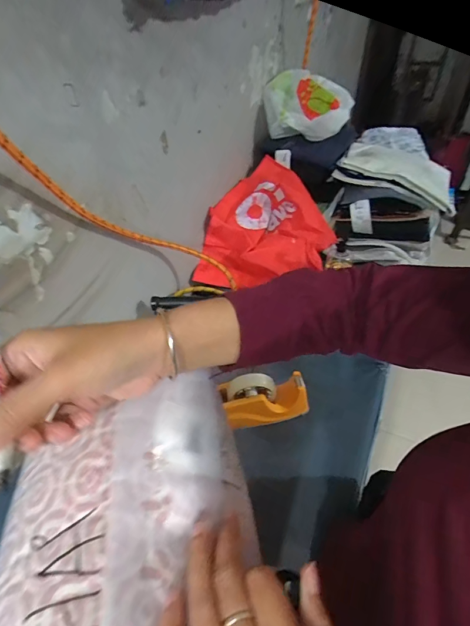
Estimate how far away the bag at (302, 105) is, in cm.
114.2
